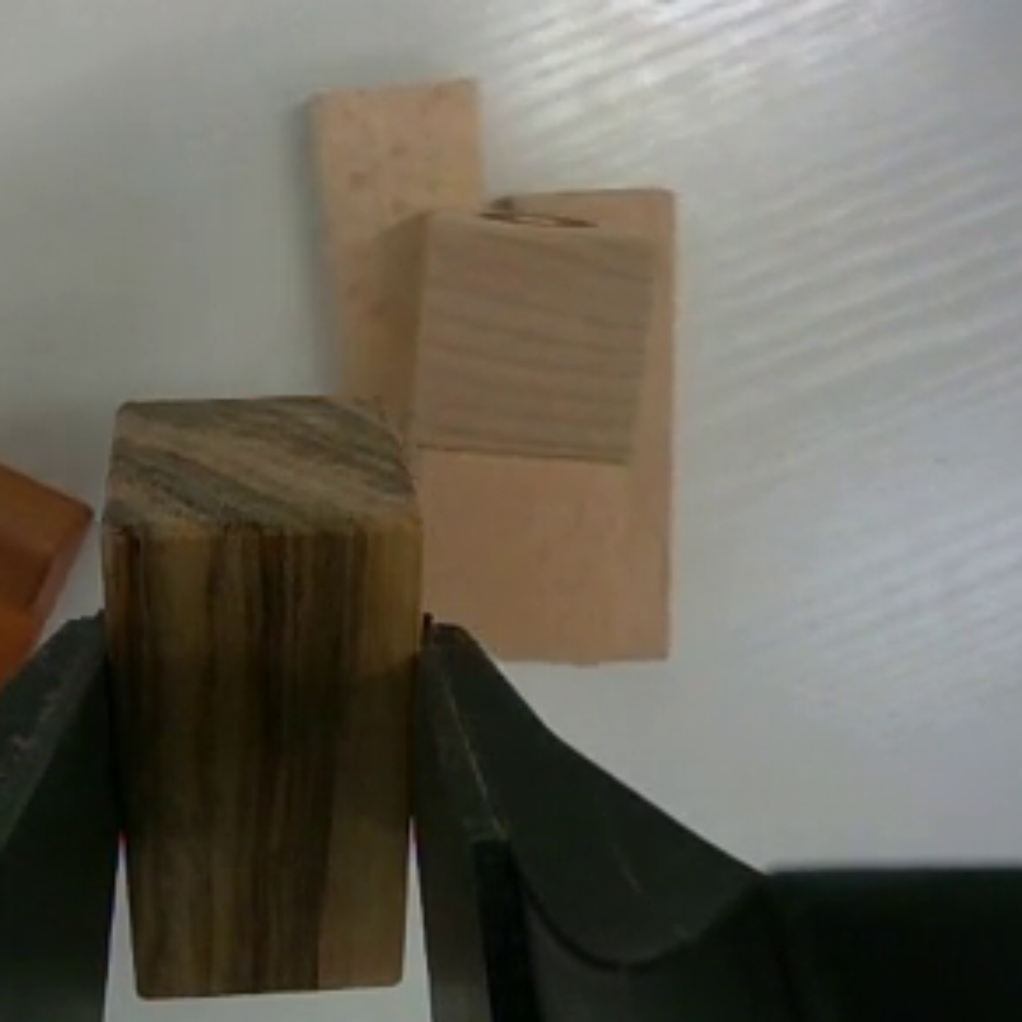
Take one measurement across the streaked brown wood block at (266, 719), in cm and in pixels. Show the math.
Actual size: about 6.3 cm
Edge pixels: (256, 399), (275, 987)
Apparent size = sqrt((275 - 256)^2 + (987 - 399)^2) = 588 px
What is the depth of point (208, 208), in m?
0.22
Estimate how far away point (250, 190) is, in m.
0.22
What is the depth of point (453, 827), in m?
0.10
